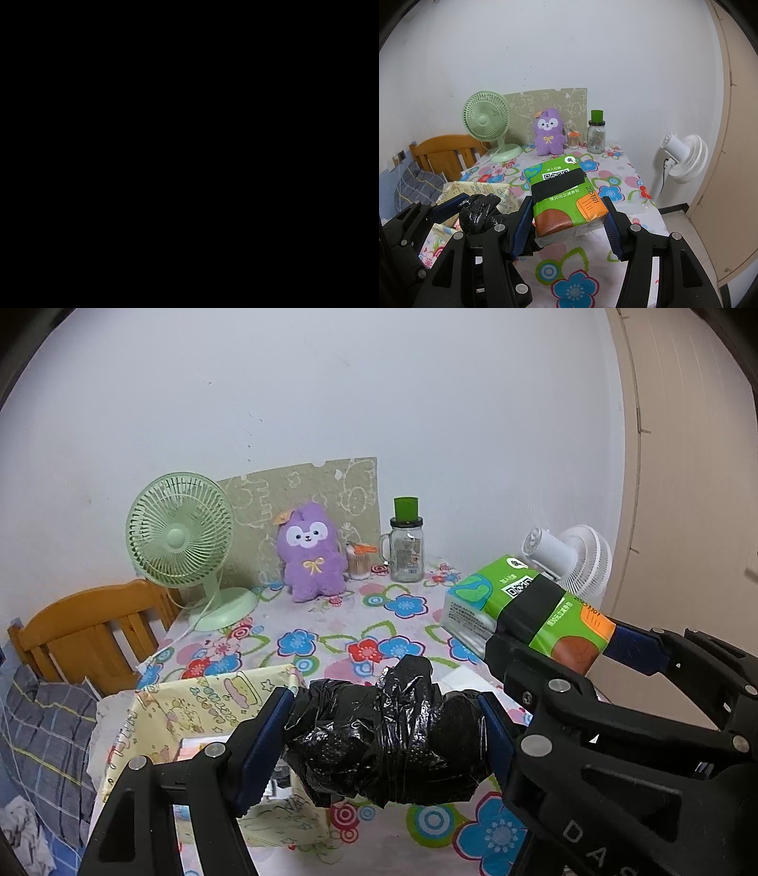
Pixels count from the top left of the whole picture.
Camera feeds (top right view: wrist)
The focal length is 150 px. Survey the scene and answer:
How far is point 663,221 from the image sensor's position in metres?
0.294

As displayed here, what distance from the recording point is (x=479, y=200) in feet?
0.402

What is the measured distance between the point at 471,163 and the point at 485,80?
0.518 meters

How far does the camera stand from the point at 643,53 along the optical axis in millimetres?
510

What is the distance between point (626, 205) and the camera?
36.2 centimetres

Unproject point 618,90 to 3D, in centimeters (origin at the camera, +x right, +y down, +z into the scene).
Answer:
(24.9, -35.5, 62.6)

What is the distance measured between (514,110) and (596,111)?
41.3 cm

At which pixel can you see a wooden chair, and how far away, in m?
[443,152], 0.753 m

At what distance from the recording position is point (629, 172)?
0.500 m

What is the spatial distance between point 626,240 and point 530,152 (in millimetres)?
665

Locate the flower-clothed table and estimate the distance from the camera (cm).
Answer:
(618, 175), 48.6 cm

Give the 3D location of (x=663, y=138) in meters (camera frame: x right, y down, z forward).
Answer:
(0.576, -0.144, 0.733)

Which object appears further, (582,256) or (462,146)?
(462,146)

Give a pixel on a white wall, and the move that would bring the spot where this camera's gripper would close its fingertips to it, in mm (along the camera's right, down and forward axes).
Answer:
(592, 47), offset (118, -576, 394)

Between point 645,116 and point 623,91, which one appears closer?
point 623,91

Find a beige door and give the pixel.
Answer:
(729, 142)

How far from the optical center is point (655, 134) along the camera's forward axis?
0.724m

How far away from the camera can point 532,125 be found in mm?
728

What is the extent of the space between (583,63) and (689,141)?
2.231ft

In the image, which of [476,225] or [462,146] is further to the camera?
[462,146]

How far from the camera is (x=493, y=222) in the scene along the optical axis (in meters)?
0.105
